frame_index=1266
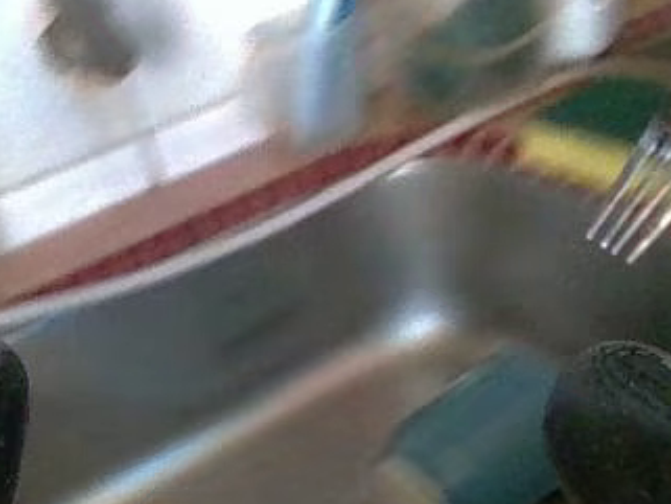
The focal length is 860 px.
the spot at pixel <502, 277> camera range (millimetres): 544
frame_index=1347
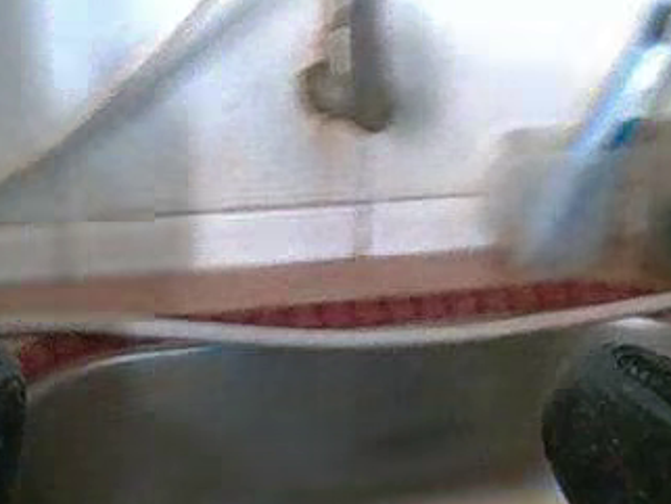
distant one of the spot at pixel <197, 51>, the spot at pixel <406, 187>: spot at pixel <406, 187>
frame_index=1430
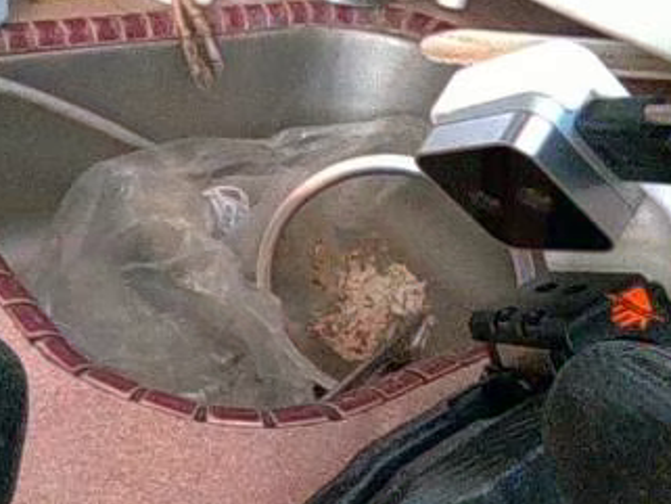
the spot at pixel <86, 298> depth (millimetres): 447
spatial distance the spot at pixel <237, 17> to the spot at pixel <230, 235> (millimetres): 157
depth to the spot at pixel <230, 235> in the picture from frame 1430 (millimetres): 524
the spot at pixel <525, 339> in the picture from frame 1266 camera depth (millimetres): 547
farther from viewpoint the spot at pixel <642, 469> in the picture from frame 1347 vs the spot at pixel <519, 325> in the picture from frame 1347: spot at pixel <519, 325> in the picture from frame 1347
